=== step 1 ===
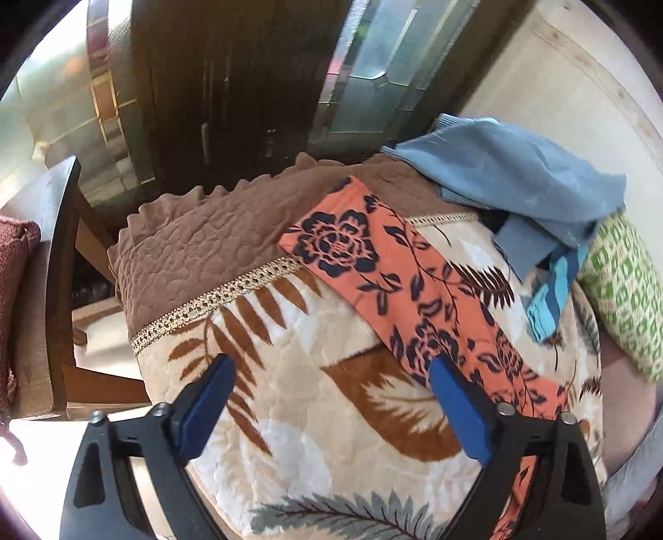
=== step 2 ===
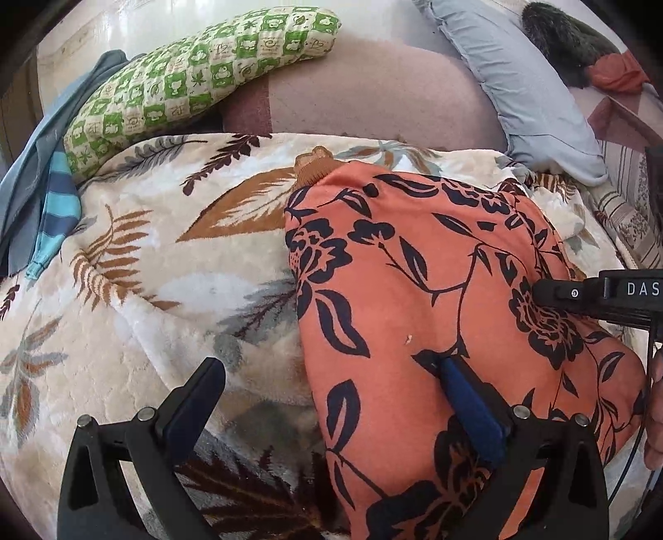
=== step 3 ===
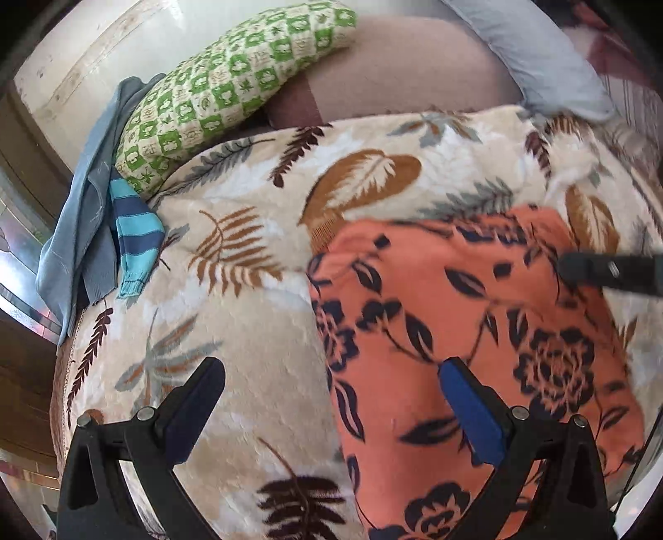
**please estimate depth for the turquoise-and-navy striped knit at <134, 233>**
323 mm.

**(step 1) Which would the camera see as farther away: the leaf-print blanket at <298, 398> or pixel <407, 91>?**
Pixel <407, 91>.

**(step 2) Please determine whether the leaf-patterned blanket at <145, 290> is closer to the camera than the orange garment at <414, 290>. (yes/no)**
No.

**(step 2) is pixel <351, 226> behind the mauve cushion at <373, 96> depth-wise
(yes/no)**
No.

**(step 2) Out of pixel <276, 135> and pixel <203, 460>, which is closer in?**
Pixel <203, 460>.

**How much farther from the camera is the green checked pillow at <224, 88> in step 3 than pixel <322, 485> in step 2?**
201 mm.

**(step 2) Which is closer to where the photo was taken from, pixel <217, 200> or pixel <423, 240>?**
Pixel <423, 240>.

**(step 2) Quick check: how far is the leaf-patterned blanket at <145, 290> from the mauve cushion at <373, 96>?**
436 mm.

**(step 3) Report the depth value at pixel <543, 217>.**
164 mm.

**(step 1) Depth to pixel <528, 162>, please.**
241 mm.

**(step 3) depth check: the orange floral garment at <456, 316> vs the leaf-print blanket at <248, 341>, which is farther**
The leaf-print blanket.

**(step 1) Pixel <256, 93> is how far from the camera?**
419 mm.

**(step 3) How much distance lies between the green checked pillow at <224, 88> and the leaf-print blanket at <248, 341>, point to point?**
387 mm.

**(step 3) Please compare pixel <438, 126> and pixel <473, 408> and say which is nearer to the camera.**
Pixel <473, 408>.

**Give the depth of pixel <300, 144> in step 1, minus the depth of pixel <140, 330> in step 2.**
512 mm.

